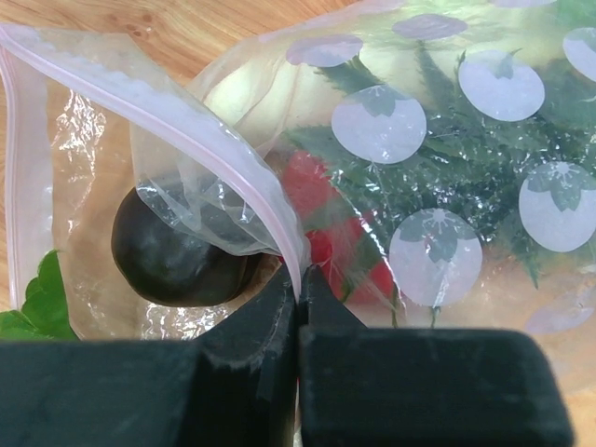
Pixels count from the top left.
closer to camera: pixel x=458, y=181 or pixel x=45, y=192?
pixel x=458, y=181
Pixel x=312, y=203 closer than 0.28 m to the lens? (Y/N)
Y
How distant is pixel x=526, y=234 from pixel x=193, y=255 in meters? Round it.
around 0.12 m
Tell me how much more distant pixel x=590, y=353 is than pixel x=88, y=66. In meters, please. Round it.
around 0.02 m
